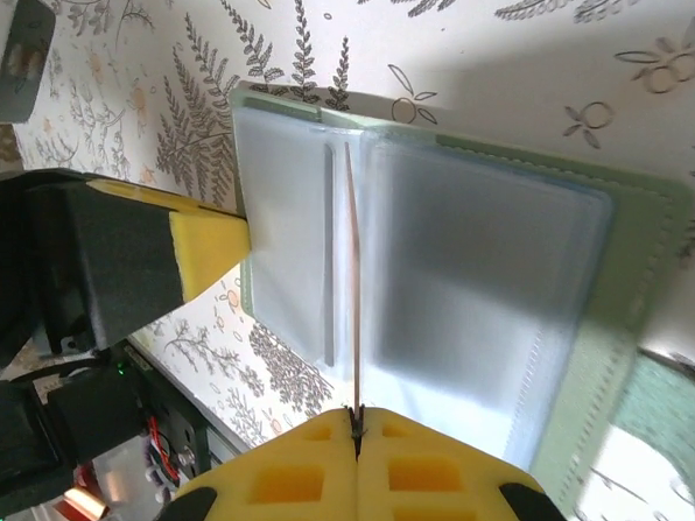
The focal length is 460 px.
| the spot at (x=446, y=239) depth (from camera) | 5.0 inches |
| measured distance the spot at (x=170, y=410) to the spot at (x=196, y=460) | 1.6 inches |
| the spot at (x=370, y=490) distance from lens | 2.4 inches |
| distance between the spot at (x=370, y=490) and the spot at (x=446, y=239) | 3.1 inches |
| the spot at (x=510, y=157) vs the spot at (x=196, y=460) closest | the spot at (x=510, y=157) |
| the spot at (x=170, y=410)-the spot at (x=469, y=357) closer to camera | the spot at (x=469, y=357) |
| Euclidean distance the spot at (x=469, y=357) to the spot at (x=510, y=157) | 2.2 inches |
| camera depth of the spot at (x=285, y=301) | 7.4 inches |
